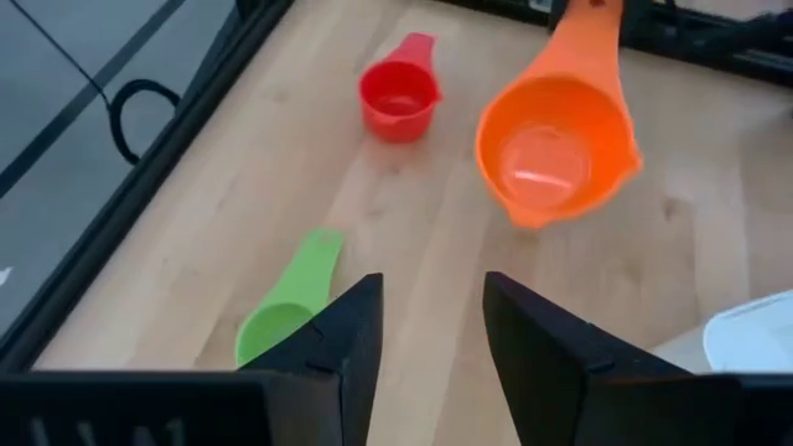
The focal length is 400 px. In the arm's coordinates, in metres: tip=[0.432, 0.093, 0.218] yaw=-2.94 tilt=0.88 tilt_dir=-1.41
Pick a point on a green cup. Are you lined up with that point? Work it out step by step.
Green cup: at (291, 304)
Spot straight below the gripper: (402, 401)
Offset right in the picture ~ -0.082 m
Offset up in the picture ~ 0.063 m
Picture right, in the arm's axes = (cos(yaw), sin(yaw)) = (cos(-2.94), sin(-2.94)) = (-0.980, -0.200)
Picture up, in the arm's axes = (-sin(yaw), cos(yaw)) = (0.200, -0.980)
Move = offset right * picture right + offset up * picture up = -0.082 * (-0.980, -0.200) + 0.063 * (0.200, -0.980) = (0.093, -0.045) m
Goal = tip + move = (0.432, 0.093) + (0.093, -0.045) = (0.525, 0.048) m
Length of the move = sqrt(0.093**2 + (-0.045)**2) = 0.103 m
Lined up (within 0.02 m)? 0.103 >= 0.02, so no
